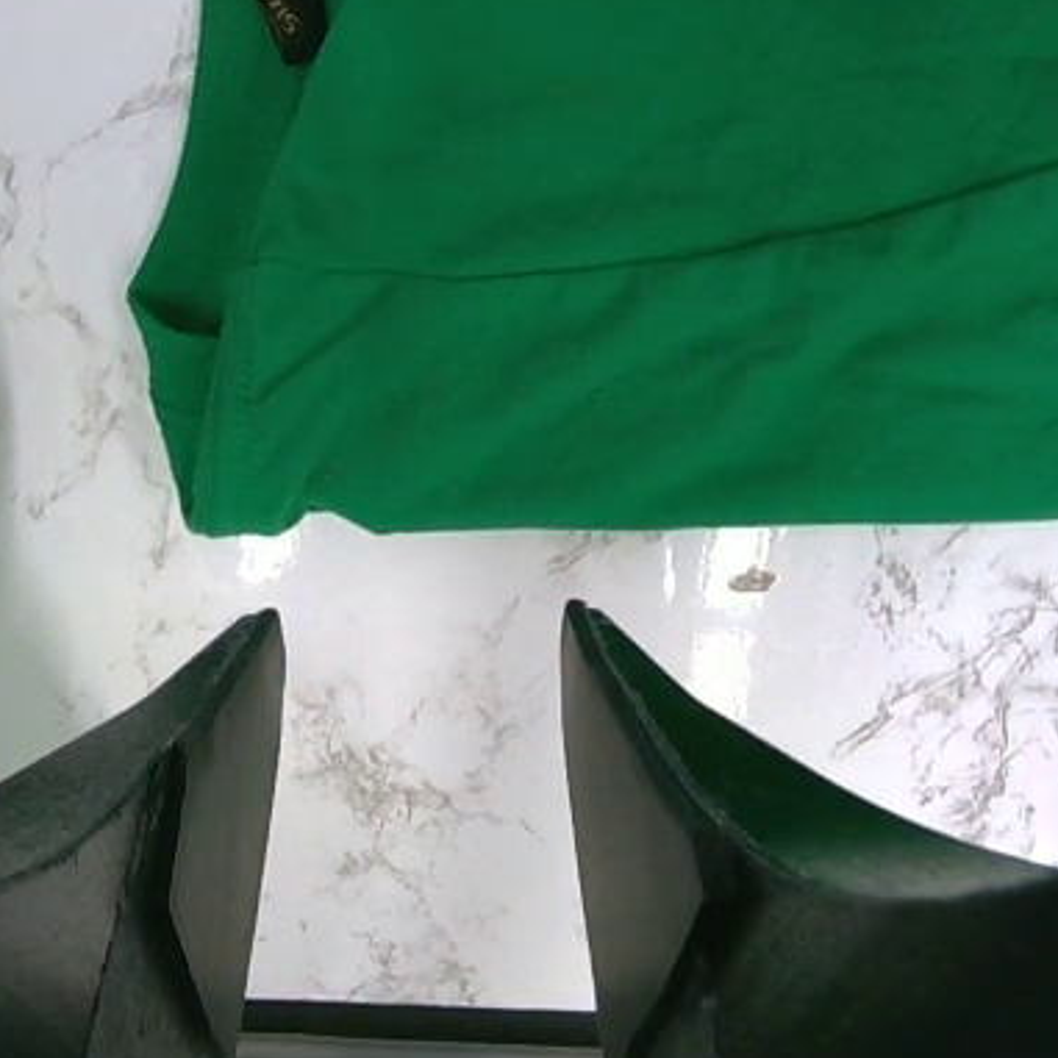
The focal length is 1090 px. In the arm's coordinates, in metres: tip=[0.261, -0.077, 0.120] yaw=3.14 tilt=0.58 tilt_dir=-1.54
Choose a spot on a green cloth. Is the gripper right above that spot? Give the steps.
Green cloth: at (712, 176)
Spot straight below the gripper: (432, 444)
Error right in the image ≈ 0.060 m
Error up in the image ≈ 0.059 m
Image right, in the arm's axes = (cos(yaw), sin(yaw)) = (cos(3.14), sin(3.14)) = (-1.000, 0.002)
Image up, in the arm's axes = (-sin(yaw), cos(yaw)) = (-0.002, -1.000)
Move = error right × image right + error up × image up = 0.060 × (-1.000, 0.002) + 0.059 × (-0.002, -1.000) = (-0.060, -0.059) m
Target = tip + move = (0.261, -0.077) + (-0.060, -0.059) = (0.201, -0.136) m
Distance to move = √((-0.060)² + (-0.059)²) = 0.084 m
Lined up (within 0.02 m)? 0.084 ≥ 0.02, so no
